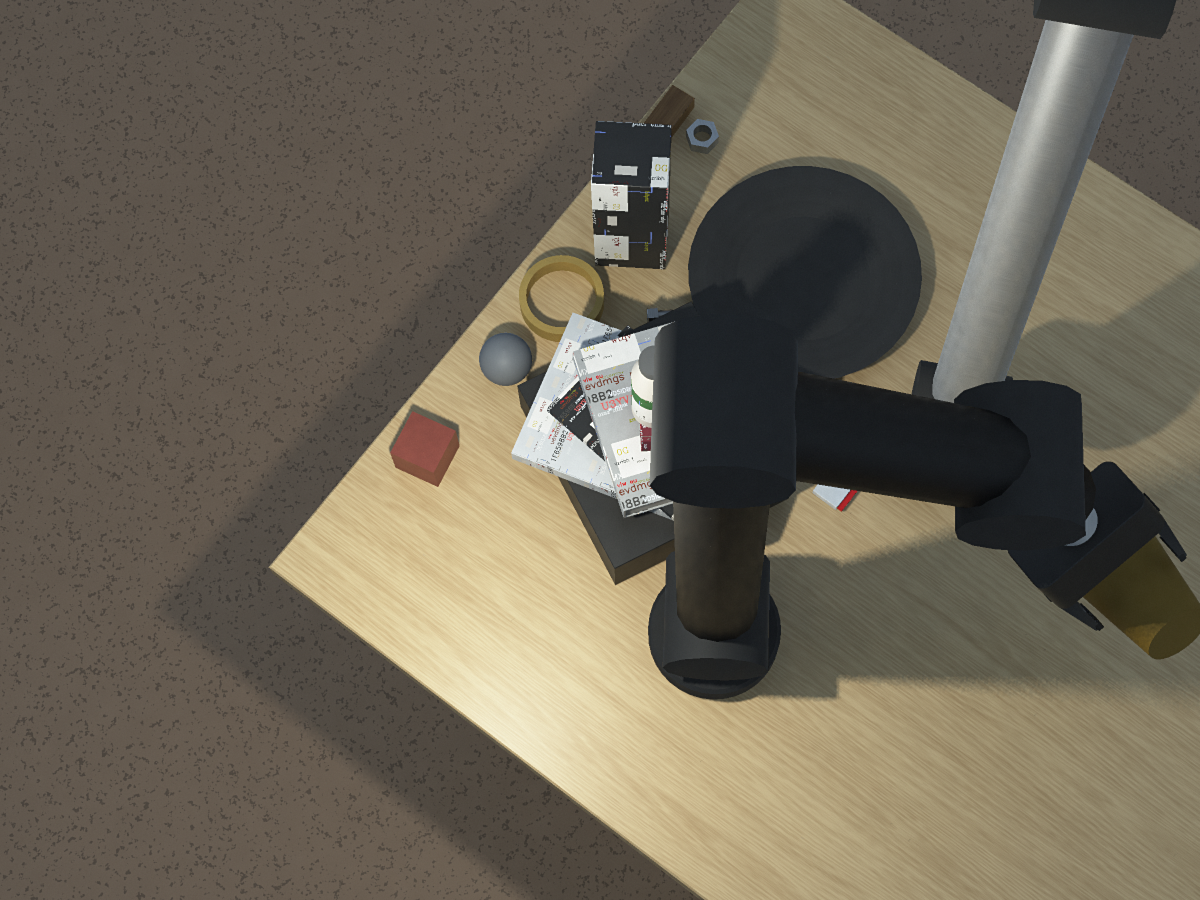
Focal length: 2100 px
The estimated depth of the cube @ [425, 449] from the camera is 219 centimetres.
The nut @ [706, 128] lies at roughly 234 centimetres from the camera.
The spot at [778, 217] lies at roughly 231 centimetres from the camera.
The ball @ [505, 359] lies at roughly 221 centimetres from the camera.
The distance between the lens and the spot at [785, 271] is 229 centimetres.
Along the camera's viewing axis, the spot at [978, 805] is 211 centimetres out.
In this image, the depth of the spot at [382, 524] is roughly 221 centimetres.
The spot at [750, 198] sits 231 centimetres from the camera.
